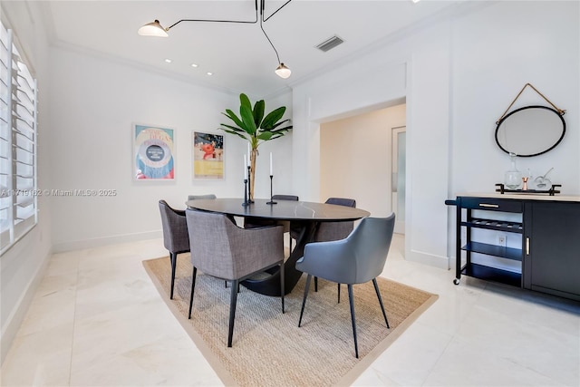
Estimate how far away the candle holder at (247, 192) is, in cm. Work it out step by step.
Edges: (247, 178), (246, 206)
True span ≈ 26.5 cm
Apparent span = sqrt((247 - 246)^2 + (206 - 178)^2) = 28 px
Focal length ≈ 240 px
Distance = focal length * true span / apparent span = 240 * 26.5 / 28 = 227.1 cm
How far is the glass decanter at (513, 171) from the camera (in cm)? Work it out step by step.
Edges: (513, 152), (513, 189)
True span ≈ 34.9 cm
Apparent span = 189 - 152 = 37 px
Distance = focal length * true span / apparent span = 240 * 34.9 / 37 = 226.4 cm
